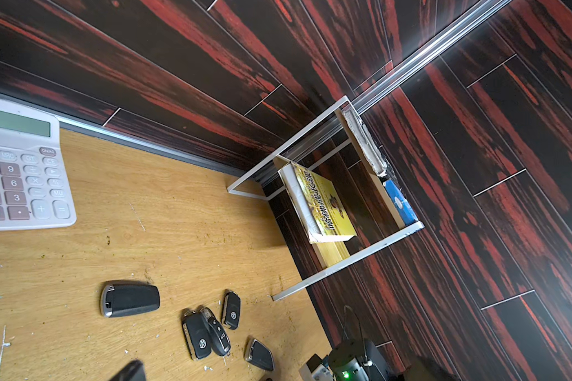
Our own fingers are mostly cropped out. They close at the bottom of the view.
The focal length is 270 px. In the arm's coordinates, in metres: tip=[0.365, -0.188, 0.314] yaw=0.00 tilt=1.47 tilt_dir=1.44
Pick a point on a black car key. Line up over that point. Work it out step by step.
Black car key: pixel (218, 337)
Going straight down, the gripper lands: below the picture
Gap right in the picture ≈ 0.183 m
Gap up in the picture ≈ 0.207 m
Picture right, in the arm's axes = (cos(yaw), sin(yaw)) = (cos(0.00), sin(0.00)) = (1.000, 0.000)
Picture up, in the arm's axes = (-sin(yaw), cos(yaw)) = (0.000, 1.000)
Move = gap right × picture right + gap up × picture up = 0.183 × (1.000, 0.000) + 0.207 × (0.000, 1.000) = (0.183, 0.207) m
Target = tip + move = (0.365, -0.188) + (0.183, 0.207) = (0.548, 0.019) m
Distance to move = √(0.183² + 0.207²) = 0.276 m
Lined up already (within 0.02 m)? 0.276 ≥ 0.02, so no
